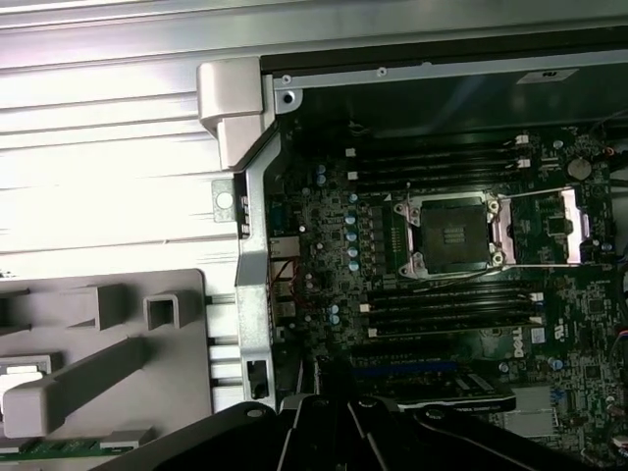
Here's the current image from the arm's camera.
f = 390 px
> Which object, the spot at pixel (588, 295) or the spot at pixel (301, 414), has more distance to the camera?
the spot at pixel (588, 295)
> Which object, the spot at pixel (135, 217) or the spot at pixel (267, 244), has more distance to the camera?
the spot at pixel (135, 217)
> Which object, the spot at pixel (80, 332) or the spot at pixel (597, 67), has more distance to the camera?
the spot at pixel (80, 332)
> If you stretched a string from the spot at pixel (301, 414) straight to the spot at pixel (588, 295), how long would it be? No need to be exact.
34 cm
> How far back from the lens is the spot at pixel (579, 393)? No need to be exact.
34 cm
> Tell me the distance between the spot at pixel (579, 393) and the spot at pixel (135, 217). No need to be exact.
44 cm
